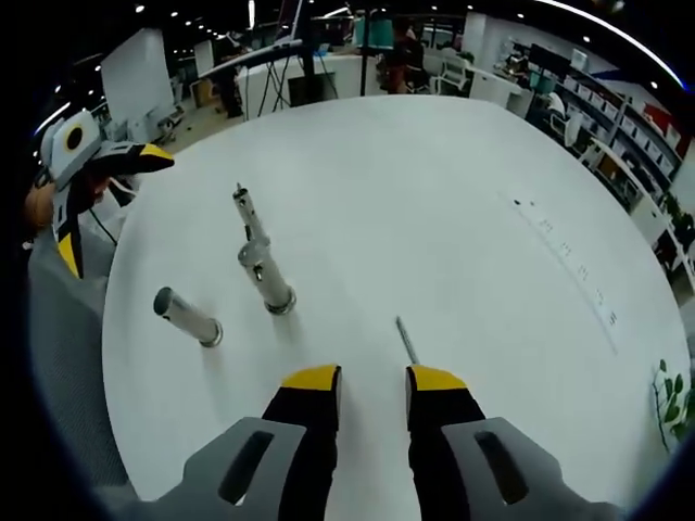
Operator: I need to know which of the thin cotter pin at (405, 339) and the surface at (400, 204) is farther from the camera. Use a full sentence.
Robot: Between the surface at (400, 204) and the thin cotter pin at (405, 339), the one that lies farther from the camera is the surface at (400, 204).
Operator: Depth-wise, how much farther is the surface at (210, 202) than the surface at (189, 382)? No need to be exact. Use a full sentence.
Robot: Depth-wise, the surface at (210, 202) exceeds the surface at (189, 382) by 12 centimetres.
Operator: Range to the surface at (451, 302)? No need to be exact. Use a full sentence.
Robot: From the lens, the surface at (451, 302) is about 18 centimetres away.
